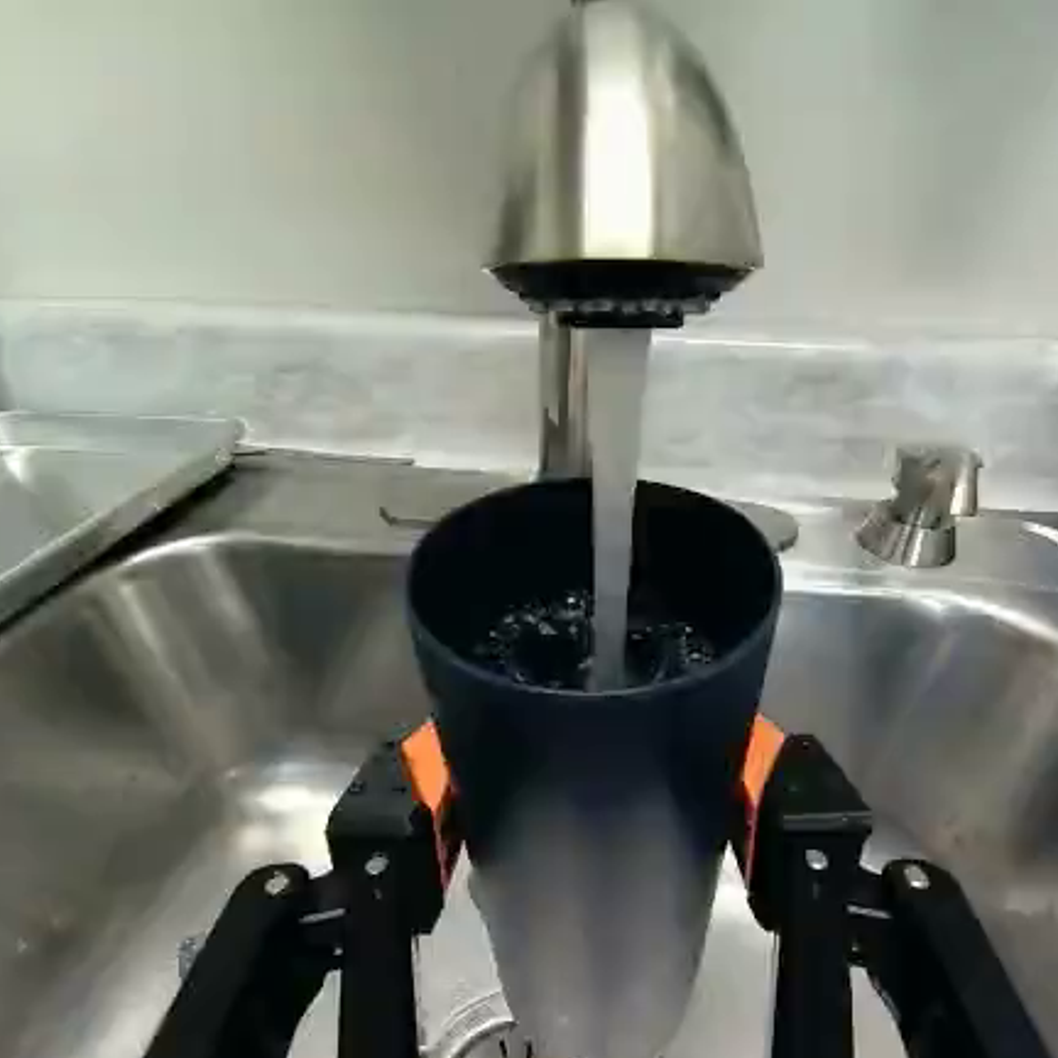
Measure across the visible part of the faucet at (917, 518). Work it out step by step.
True size ~ 6.6 cm
Edge pixels: (897, 561), (953, 446)
Size in pixels = sqrt((953 - 897)**2 + (561 - 446)**2) = 128 px
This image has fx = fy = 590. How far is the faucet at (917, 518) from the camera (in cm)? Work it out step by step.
Depth = focal length * true size / size in pixels = 590 * 6.6 / 128 = 30.4 cm
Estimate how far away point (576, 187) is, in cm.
9.5
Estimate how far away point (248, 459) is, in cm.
43.4
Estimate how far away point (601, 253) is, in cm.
9.4
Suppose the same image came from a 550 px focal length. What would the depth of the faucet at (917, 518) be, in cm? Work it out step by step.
Depth = focal length * true size / size in pixels = 550 * 6.6 / 128 = 28.4 cm
